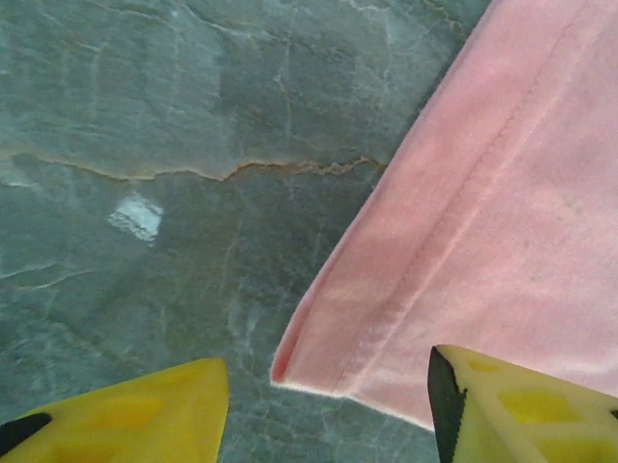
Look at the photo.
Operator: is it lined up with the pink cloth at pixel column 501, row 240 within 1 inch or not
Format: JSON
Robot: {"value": false}
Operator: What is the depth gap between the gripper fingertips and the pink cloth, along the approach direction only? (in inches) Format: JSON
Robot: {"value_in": 0.7}
